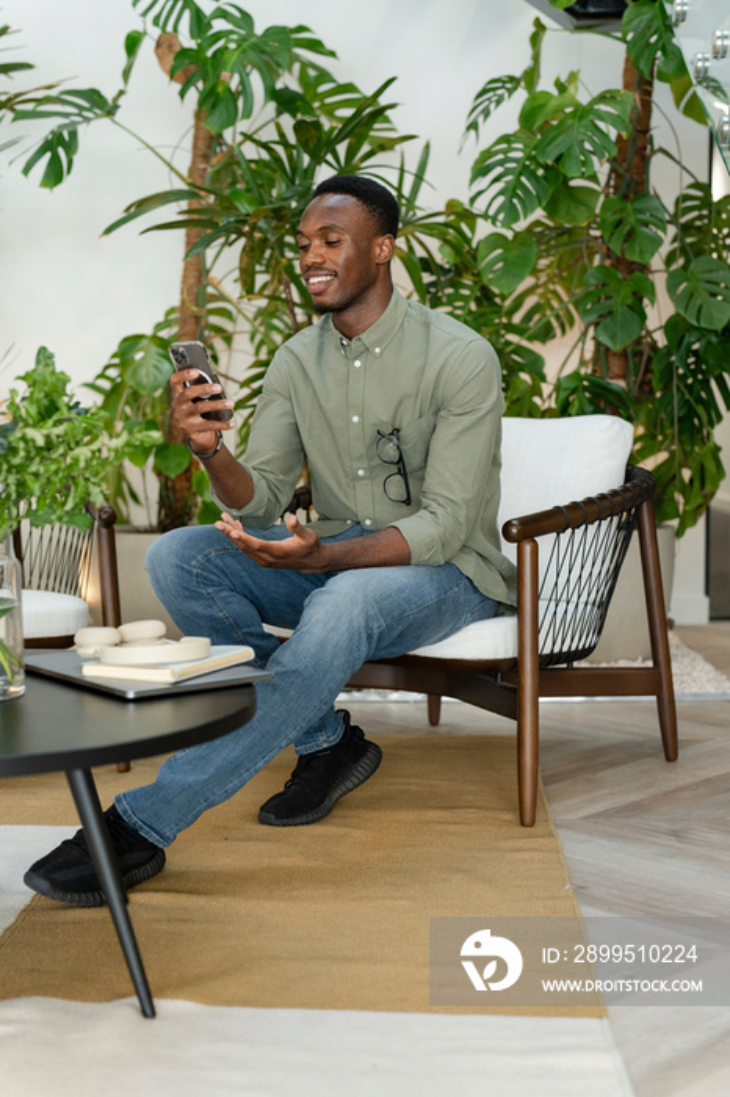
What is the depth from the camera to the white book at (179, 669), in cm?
145.0
